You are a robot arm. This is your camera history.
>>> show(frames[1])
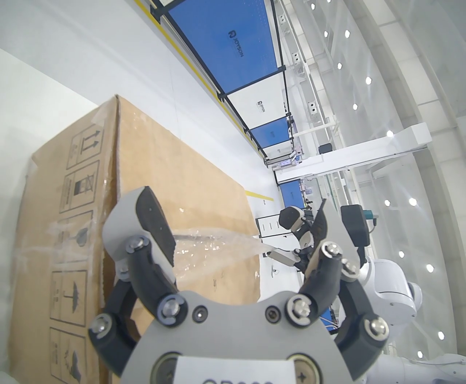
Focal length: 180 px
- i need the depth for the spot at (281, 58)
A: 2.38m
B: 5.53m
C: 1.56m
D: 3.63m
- A
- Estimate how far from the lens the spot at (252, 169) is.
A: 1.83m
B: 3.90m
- B
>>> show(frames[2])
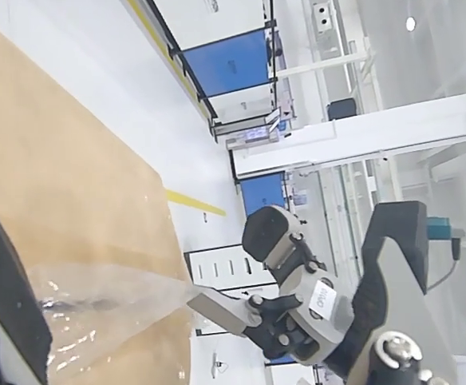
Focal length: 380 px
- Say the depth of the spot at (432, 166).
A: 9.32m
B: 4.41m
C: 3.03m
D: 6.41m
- D
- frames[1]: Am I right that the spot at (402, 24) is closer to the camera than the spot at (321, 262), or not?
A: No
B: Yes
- A
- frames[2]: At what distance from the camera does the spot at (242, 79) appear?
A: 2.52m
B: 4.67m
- B
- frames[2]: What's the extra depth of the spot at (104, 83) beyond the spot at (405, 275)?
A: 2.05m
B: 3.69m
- A
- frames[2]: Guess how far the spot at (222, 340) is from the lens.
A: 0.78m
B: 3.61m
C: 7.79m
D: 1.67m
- B
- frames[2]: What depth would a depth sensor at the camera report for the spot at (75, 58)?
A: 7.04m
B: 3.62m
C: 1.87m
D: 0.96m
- C
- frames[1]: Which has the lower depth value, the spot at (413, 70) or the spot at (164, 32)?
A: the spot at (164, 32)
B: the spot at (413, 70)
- A
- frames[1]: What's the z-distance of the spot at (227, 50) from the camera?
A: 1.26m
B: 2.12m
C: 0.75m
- B
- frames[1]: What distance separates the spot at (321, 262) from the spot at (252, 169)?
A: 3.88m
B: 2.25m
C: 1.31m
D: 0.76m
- A
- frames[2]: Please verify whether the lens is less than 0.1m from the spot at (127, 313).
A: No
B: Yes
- A
